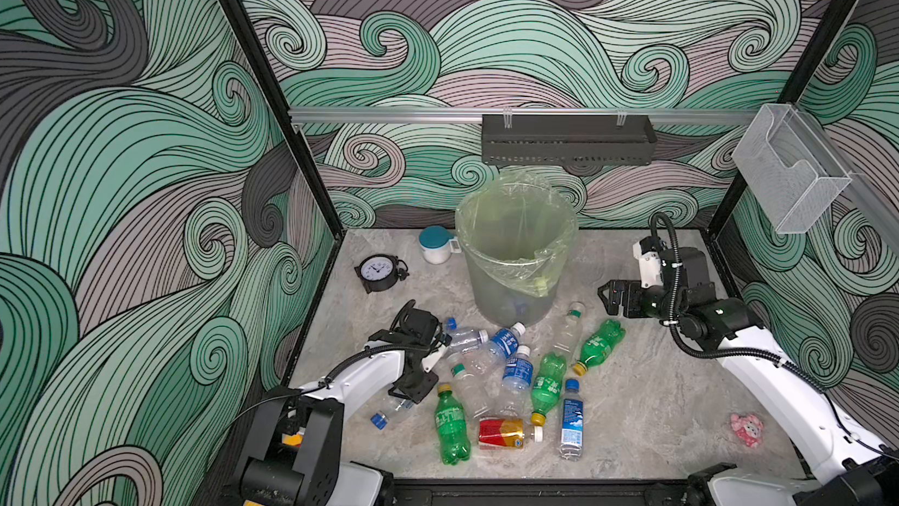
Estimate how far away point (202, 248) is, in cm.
73.1
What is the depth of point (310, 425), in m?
0.438
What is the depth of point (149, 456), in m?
0.624
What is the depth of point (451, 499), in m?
0.775
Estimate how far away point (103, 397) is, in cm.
55.2
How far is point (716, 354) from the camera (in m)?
0.541
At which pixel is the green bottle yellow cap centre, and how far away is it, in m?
(546, 385), 0.851 m
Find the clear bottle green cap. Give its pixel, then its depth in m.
(565, 339), 1.004 m
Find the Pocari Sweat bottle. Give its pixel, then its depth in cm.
(518, 375), 87.3 cm
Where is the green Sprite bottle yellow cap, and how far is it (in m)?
(450, 418), 0.808 m
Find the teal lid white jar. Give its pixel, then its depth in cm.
(437, 243), 110.1 cm
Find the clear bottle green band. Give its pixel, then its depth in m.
(474, 397), 0.892 m
